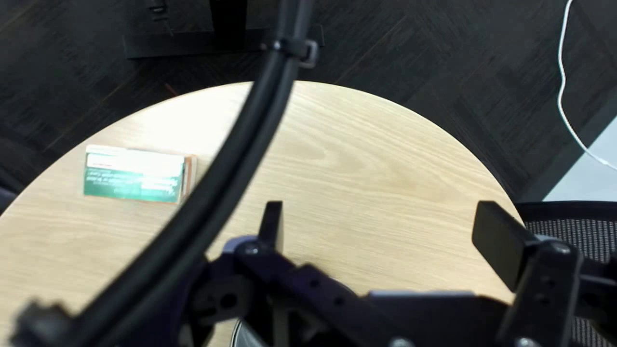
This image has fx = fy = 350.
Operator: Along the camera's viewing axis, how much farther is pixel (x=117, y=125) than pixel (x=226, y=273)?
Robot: 343 millimetres
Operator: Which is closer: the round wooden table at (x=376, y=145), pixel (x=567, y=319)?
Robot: pixel (x=567, y=319)
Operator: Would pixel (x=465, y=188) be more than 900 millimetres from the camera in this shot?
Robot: no
